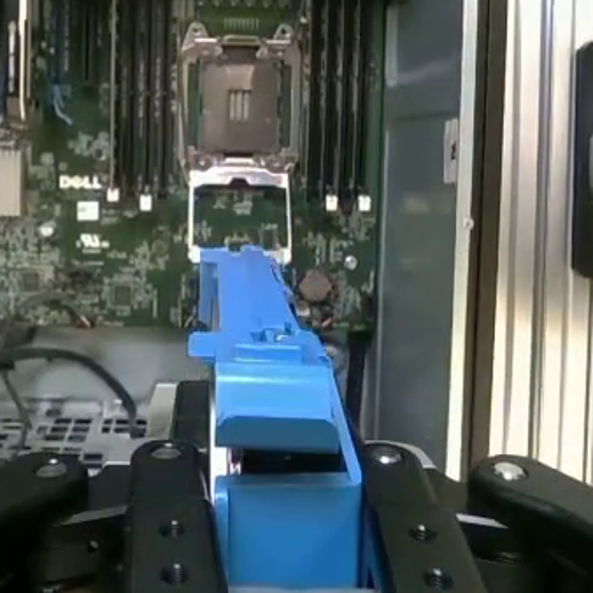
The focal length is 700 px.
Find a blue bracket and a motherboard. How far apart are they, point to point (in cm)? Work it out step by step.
Blue bracket: at (292, 528), depth ≈ 10.4 cm
Motherboard: at (100, 42), depth ≈ 43.6 cm
Offset in the image plane ≈ 16.5 cm
Depth offset = 43.6 − 10.4 = 33.2 cm
Distance = √(offset in the image plane² + depth offset²) = √(16.5² + 33.2²) = 37.1 cm
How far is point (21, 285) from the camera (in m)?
0.44
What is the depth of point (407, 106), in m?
0.41
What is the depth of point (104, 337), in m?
0.46
